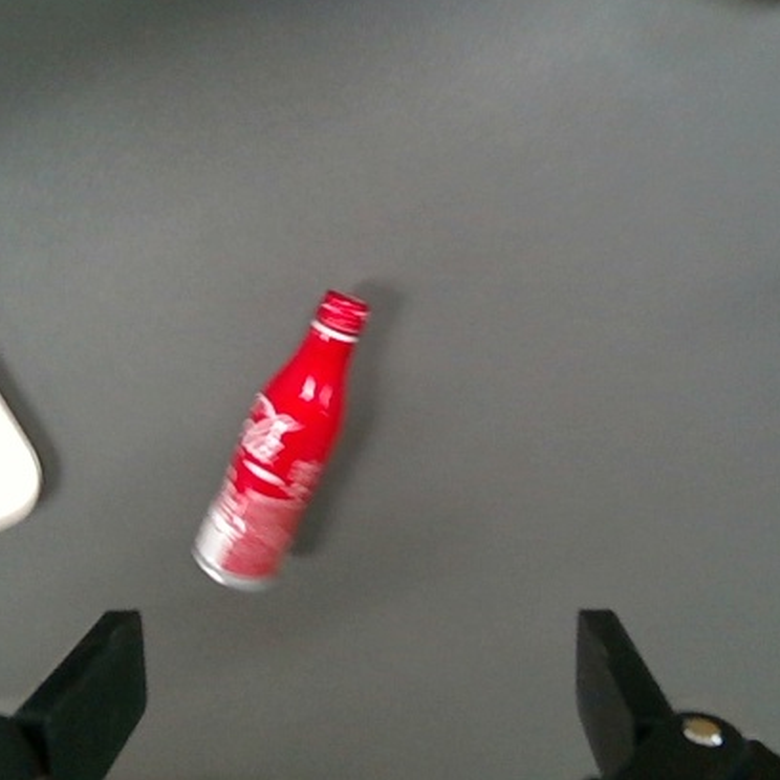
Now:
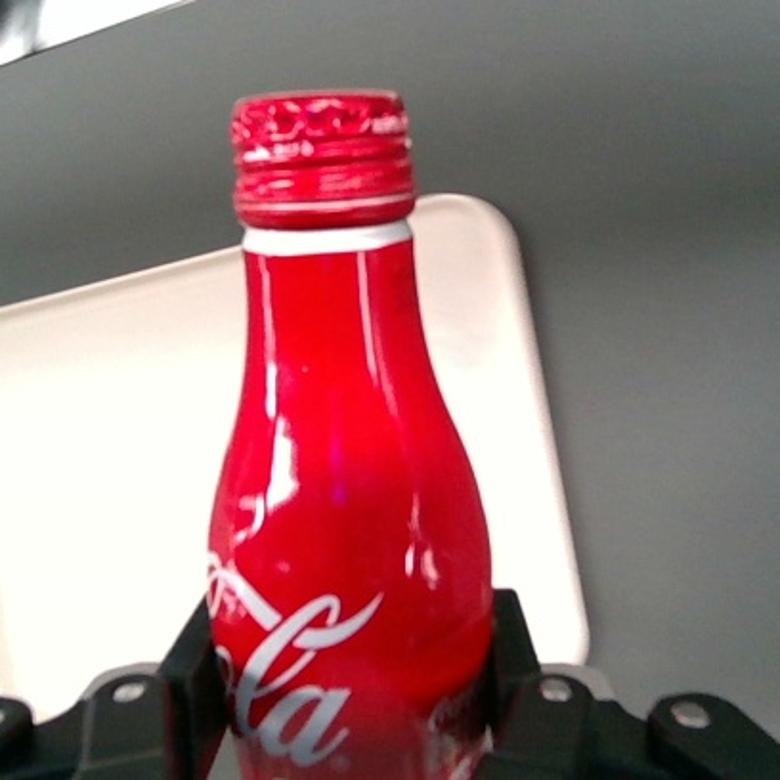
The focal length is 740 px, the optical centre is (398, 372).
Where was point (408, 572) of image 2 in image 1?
out of view
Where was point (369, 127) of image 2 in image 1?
out of view
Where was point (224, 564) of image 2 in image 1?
moved
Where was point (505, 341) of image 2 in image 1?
out of view
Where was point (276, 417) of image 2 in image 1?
out of view
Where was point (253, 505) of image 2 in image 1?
out of view
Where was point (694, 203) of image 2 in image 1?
out of view
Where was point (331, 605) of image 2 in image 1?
out of view
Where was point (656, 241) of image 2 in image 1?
out of view
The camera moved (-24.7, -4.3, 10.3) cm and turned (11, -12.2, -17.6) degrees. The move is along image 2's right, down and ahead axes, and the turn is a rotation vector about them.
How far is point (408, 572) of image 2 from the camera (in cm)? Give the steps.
Same point in image 1: out of view, so can't triangulate
Estimated depth ≈ 11.2 cm
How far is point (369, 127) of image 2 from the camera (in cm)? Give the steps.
Same point in image 1: out of view, so can't triangulate
Estimated depth ≈ 10.4 cm
